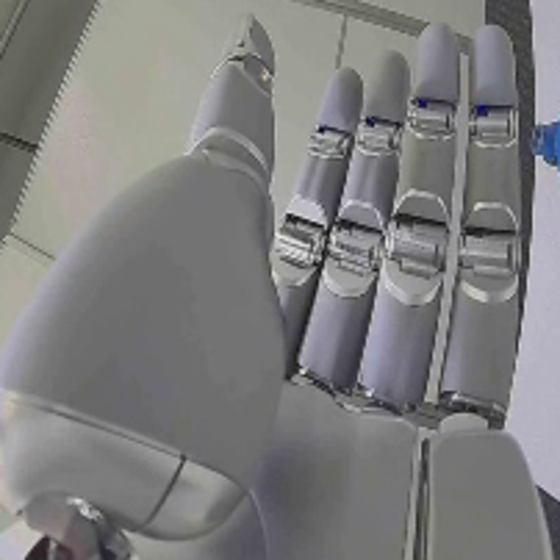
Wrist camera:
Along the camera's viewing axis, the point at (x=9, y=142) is 47.9 inches out.
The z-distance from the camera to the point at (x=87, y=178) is 36.3 inches.
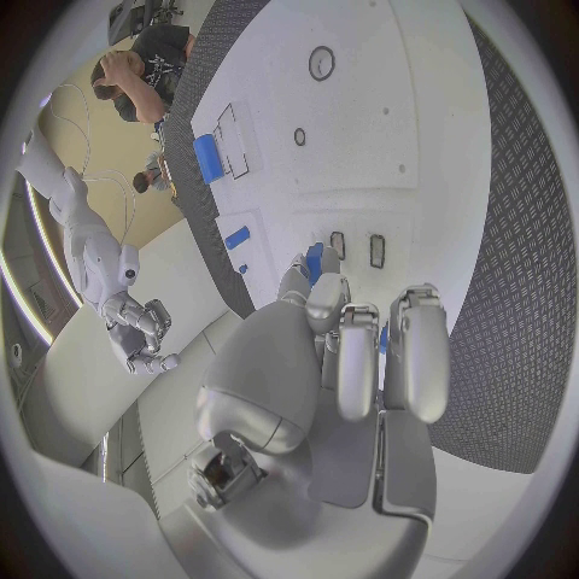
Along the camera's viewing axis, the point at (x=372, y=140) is 3.1 inches out.
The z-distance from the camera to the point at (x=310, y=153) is 4.4 inches.
